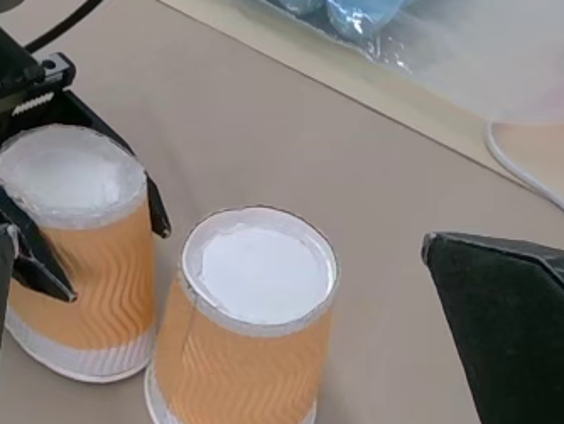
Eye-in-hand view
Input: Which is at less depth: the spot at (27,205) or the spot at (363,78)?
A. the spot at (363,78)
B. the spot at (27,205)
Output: B.
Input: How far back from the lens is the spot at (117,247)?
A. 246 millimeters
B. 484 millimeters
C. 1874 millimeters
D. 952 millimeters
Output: A.
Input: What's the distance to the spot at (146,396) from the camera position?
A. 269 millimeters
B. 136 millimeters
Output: A.
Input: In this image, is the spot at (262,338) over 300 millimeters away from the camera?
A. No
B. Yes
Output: A.
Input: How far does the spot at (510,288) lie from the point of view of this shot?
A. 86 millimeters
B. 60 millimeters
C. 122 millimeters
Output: A.
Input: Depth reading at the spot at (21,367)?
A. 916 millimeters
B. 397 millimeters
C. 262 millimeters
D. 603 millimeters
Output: C.
